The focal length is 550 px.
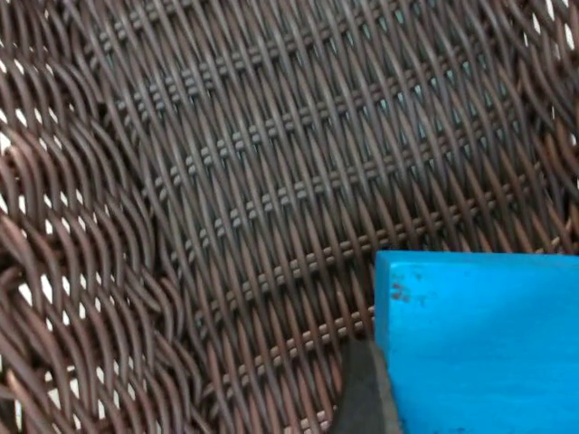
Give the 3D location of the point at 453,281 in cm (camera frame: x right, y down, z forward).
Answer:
(3.7, 1.1, 12.5)

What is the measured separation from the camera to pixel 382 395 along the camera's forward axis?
89 millimetres

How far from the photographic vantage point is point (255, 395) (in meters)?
0.169

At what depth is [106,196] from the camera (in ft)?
0.536

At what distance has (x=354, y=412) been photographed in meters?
0.084

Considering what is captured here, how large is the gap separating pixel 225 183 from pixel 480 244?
8.1 cm

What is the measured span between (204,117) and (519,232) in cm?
10.3

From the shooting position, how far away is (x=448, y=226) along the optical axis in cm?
16.9

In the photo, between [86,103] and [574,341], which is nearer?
[574,341]

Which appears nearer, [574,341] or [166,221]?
[574,341]

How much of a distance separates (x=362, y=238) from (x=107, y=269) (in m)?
0.076

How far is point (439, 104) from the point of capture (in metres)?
0.170

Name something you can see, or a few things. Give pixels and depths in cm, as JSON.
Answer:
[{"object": "blue cube", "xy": [479, 344], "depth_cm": 12.5}]

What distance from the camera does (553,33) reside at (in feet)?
0.536

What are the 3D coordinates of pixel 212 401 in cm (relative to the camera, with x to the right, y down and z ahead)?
(-2.3, 5.2, 17.0)

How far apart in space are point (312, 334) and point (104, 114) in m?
0.093

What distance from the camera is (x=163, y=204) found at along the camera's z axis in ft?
0.561

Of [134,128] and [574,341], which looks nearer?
[574,341]
